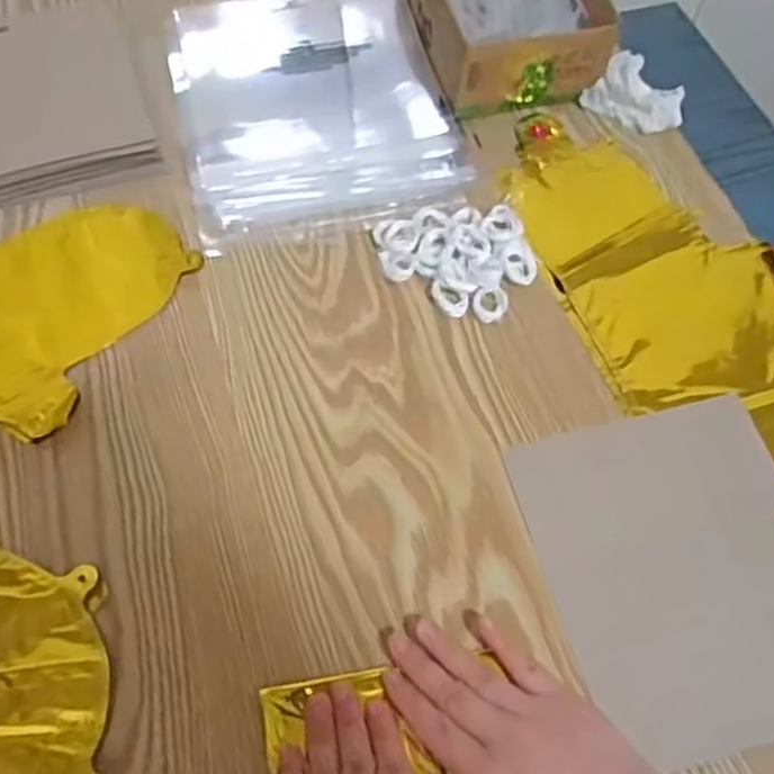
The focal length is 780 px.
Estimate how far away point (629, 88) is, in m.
0.605
